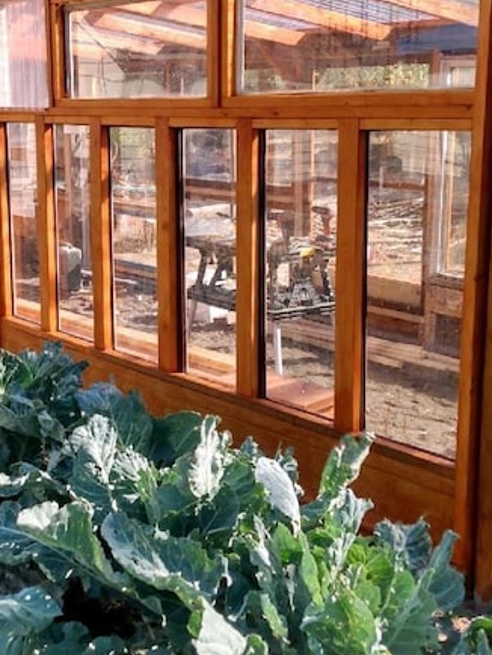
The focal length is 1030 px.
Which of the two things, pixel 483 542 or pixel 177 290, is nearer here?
pixel 483 542

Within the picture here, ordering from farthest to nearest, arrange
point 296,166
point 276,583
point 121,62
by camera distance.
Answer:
point 121,62 > point 296,166 > point 276,583

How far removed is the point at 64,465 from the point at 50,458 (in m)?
0.10

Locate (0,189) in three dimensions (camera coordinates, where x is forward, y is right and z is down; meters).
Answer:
(6.23, -1.51, -0.85)

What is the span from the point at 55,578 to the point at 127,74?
2.88 m

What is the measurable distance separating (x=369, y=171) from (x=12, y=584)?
2.00m

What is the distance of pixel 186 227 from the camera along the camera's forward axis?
16.2ft

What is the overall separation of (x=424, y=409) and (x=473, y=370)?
390mm

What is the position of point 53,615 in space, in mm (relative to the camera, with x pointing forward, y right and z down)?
(2730, -510, 759)

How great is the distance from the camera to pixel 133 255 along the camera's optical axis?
17.5 ft

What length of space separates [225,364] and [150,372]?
521mm

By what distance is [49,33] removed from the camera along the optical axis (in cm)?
550

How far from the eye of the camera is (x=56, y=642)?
9.49ft

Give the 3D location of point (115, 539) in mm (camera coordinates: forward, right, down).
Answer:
(2733, -346, 559)

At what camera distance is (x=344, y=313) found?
415 centimetres

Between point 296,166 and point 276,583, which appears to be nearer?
point 276,583

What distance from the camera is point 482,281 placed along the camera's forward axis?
11.7ft

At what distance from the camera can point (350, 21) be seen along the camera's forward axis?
396cm

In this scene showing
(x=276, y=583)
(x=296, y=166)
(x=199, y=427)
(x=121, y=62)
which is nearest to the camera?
(x=276, y=583)

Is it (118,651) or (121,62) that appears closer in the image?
(118,651)

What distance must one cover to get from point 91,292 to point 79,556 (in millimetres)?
2945

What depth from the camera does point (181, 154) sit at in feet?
15.9

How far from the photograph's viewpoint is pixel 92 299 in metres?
5.60
